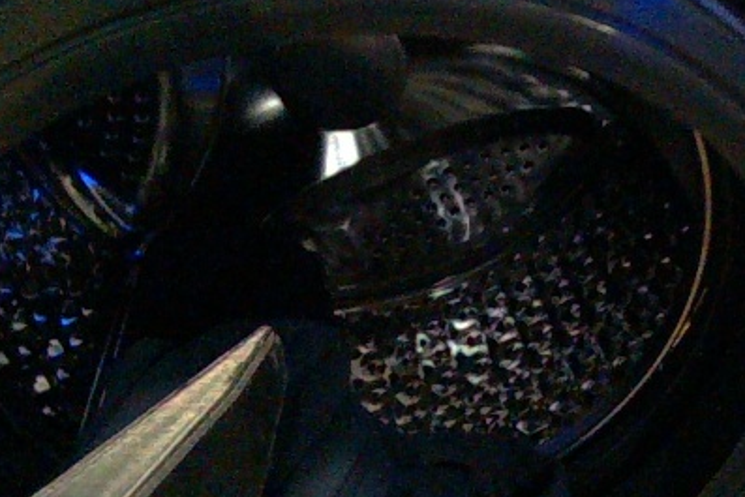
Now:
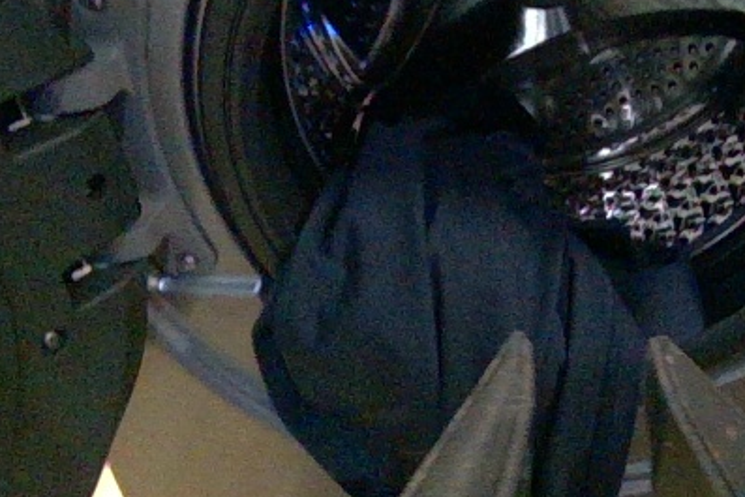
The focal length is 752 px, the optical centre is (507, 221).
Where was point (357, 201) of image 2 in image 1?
out of view
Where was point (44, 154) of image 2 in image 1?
out of view
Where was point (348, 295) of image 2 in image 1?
out of view
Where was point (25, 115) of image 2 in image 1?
out of view
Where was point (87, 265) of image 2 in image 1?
out of view
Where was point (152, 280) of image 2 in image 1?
out of view
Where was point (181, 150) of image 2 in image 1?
out of view
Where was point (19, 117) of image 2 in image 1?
out of view
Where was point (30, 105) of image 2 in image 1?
out of view
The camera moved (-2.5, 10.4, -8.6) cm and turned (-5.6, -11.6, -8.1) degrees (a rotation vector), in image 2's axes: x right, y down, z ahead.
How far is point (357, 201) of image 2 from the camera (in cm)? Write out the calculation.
In image 1: out of view, so can't triangulate
Depth by eye ≈ 43.9 cm
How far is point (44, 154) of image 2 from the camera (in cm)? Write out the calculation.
In image 1: out of view, so can't triangulate
Depth by eye ≈ 31.7 cm
